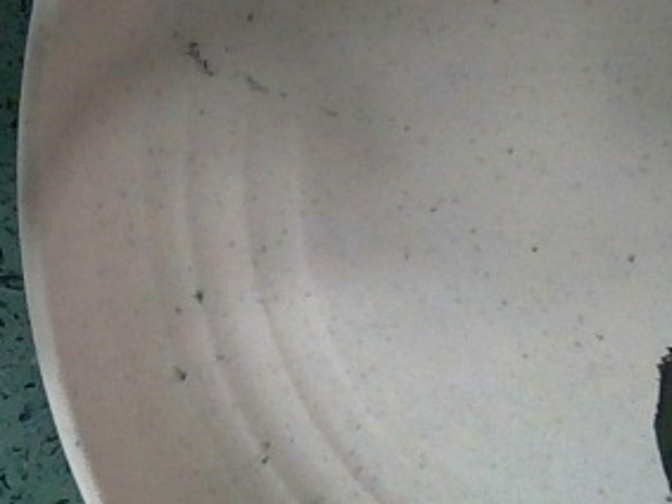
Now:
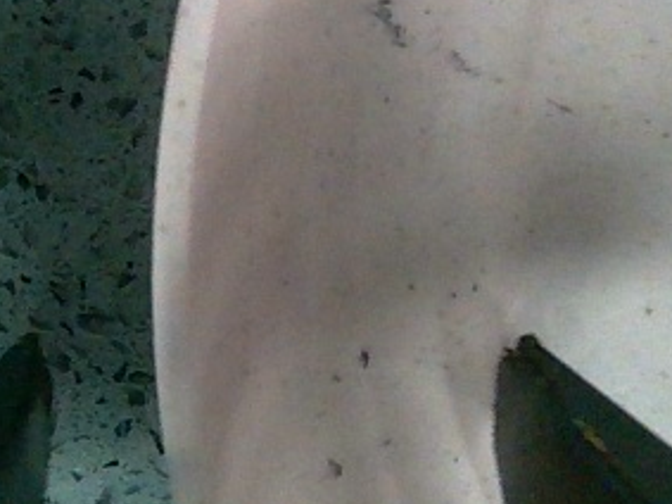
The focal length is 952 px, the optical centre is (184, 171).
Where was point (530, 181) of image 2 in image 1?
[312, 165]
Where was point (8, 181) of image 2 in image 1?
out of view
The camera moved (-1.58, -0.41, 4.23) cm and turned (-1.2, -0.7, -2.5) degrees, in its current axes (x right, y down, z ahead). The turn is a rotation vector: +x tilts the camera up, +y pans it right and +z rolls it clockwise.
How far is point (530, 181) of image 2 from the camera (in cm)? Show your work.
Match in image 1: (312, 165)
Lens distortion: small
Without the rotation = (312, 165) rotated by (1.2, 0.7, 2.5) degrees = (324, 151)
Shift in x = 324 − 530 = -206 px
Pixels from centre = 324 − 184 = 140 px
Depth = (focal length × move right − pixels from centre × move ahead) ÷ shift = (952 × (-1.58) − 140 × 4.23) ÷ (-206) = (-1504.16 − 592.2) ÷ (-206) = -2096.36 ÷ (-206) = 10.2 cm
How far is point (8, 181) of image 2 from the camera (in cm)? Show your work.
Match in image 1: out of view, so can't triangulate
Depth by eye ≈ 10.0 cm
